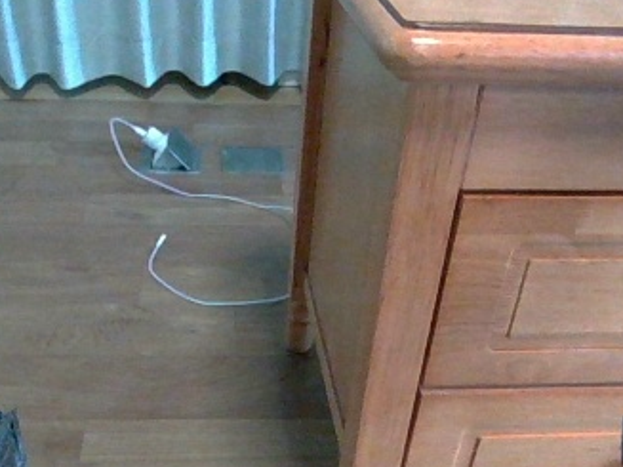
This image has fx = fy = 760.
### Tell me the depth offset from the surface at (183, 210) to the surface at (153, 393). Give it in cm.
-39.7 cm

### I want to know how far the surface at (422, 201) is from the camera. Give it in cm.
43.9 cm

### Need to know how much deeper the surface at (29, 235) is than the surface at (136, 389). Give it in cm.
28.6 cm

